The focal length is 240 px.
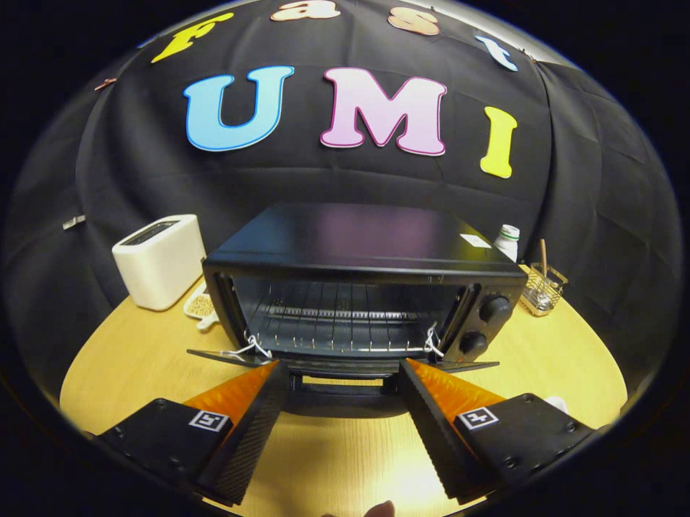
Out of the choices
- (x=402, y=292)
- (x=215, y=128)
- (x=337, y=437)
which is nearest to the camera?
(x=337, y=437)

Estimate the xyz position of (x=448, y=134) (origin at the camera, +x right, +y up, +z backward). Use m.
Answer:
(0.313, 0.438, -0.574)

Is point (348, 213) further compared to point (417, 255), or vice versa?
point (348, 213)

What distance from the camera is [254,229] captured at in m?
0.273

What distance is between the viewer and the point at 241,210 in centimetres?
62.9

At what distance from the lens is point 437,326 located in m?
0.271

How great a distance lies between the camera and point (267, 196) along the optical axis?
62.1 cm

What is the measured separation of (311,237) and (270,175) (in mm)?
448

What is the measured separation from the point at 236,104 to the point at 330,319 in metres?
0.668

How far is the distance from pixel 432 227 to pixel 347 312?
18.4cm

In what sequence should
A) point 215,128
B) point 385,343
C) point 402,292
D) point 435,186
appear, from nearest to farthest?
1. point 385,343
2. point 402,292
3. point 215,128
4. point 435,186

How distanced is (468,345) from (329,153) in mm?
597

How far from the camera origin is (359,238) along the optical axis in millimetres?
253

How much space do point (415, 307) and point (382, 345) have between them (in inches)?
3.59

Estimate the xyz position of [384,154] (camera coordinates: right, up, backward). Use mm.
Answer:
(111, 338, -597)

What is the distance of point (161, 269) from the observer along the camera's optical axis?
0.344m

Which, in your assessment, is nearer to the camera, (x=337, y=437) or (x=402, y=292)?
(x=337, y=437)

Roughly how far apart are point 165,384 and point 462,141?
3.153ft

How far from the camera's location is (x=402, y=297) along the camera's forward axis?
1.172 feet

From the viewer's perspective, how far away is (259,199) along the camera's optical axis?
623 millimetres

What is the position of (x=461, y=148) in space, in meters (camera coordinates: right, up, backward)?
(0.361, 0.399, -0.599)

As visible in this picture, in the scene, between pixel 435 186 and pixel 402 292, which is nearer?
pixel 402 292

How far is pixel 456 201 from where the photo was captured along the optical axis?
69.0 cm
